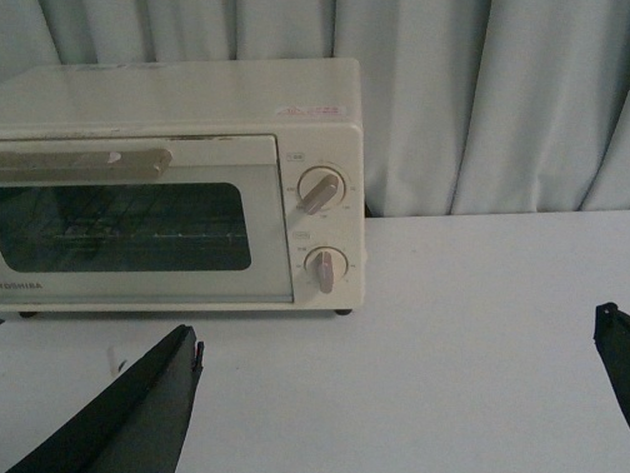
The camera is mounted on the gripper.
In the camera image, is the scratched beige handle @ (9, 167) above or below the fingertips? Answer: The scratched beige handle @ (9, 167) appears above the fingertips in the camera image.
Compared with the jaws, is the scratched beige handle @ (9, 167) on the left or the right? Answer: Hmm, left.
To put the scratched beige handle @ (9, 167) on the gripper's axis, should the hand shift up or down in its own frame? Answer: Move down.
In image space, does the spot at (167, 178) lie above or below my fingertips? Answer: The spot at (167, 178) appears above the fingertips in the image.
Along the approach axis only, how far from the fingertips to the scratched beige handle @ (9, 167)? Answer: 250 mm more.
